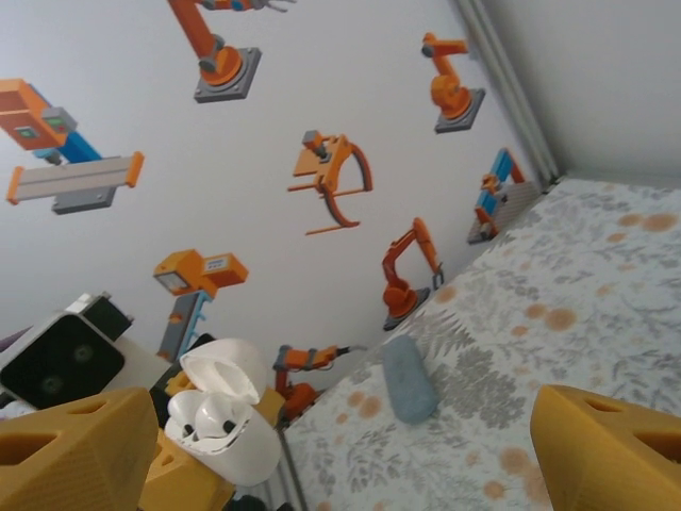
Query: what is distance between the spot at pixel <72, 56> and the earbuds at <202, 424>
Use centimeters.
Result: 62.9
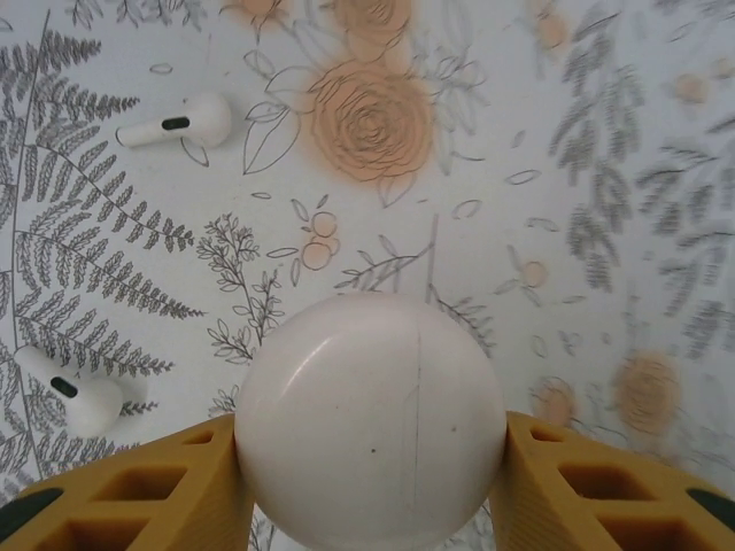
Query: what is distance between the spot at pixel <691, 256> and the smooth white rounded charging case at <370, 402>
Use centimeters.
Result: 16.4
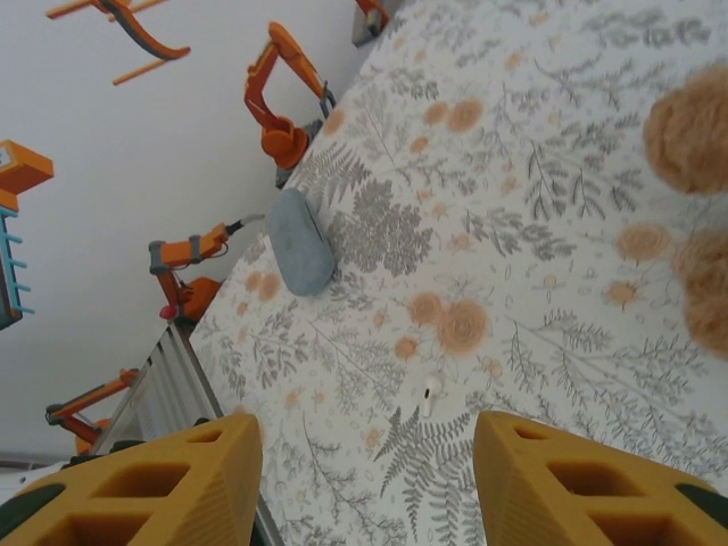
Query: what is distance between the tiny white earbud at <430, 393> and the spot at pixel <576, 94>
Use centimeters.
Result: 27.7
